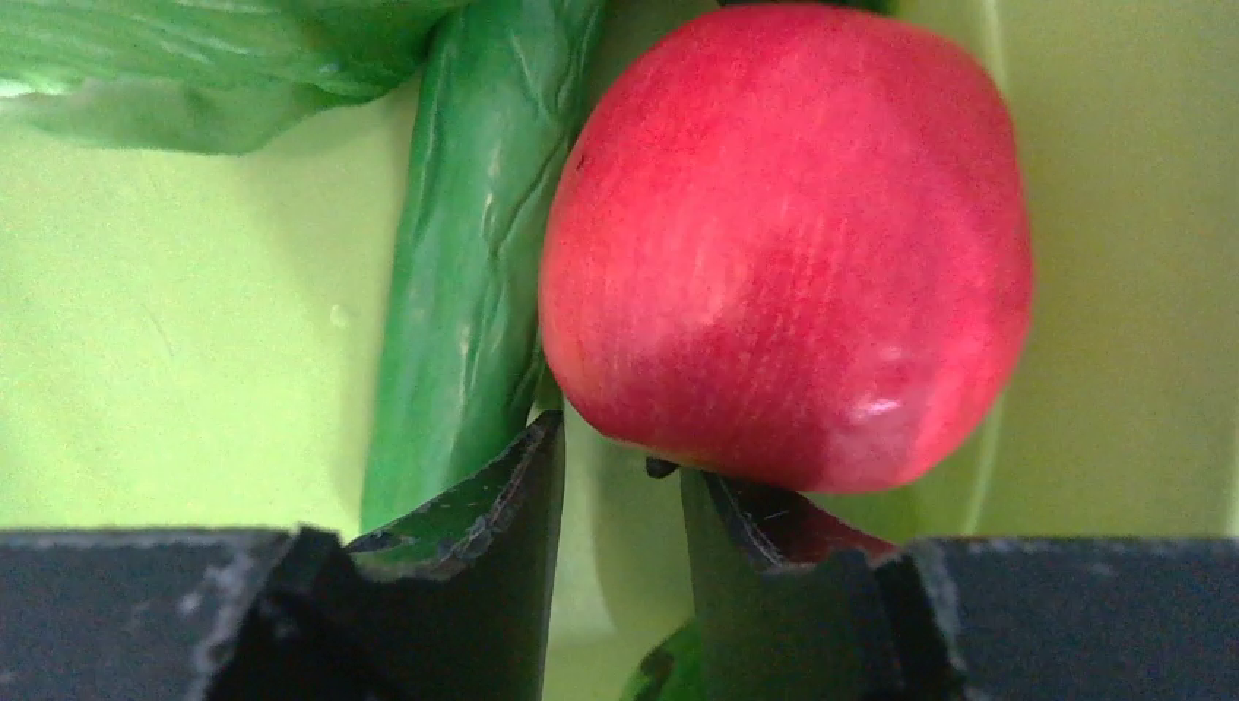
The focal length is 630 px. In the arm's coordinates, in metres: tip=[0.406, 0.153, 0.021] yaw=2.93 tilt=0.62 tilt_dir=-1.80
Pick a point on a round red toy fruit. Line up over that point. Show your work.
Round red toy fruit: pixel (785, 288)
Where the gripper would land: (622, 418)
Gap right in the image ≈ 0.022 m
Gap up in the image ≈ 0.041 m
Image right, in the arm's axes = (cos(yaw), sin(yaw)) = (cos(2.93), sin(2.93)) = (-0.978, 0.210)
Image up, in the arm's axes = (-sin(yaw), cos(yaw)) = (-0.210, -0.978)
Move = gap right * image right + gap up * image up = 0.022 * (-0.978, 0.210) + 0.041 * (-0.210, -0.978) = (-0.030, -0.035) m
New position = tip + move = (0.406, 0.153) + (-0.030, -0.035) = (0.376, 0.118) m
Distance to move = sqrt((-0.030)^2 + (-0.035)^2) = 0.046 m
Already lined up (within 0.02 m)? 0.046 >= 0.02, so no
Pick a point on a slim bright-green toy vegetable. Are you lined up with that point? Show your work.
Slim bright-green toy vegetable: pixel (501, 116)
Where the gripper would land: (622, 418)
Gap right in the image ≈ -0.022 m
Gap up in the image ≈ 0.067 m
Image right, in the arm's axes = (cos(yaw), sin(yaw)) = (cos(2.93), sin(2.93)) = (-0.978, 0.210)
Image up, in the arm's axes = (-sin(yaw), cos(yaw)) = (-0.210, -0.978)
Move = gap right * image right + gap up * image up = -0.022 * (-0.978, 0.210) + 0.067 * (-0.210, -0.978) = (0.007, -0.070) m
New position = tip + move = (0.406, 0.153) + (0.007, -0.070) = (0.413, 0.083) m
Distance to move = sqrt(0.007^2 + (-0.070)^2) = 0.070 m
Lined up (within 0.02 m)? 0.070 >= 0.02, so no
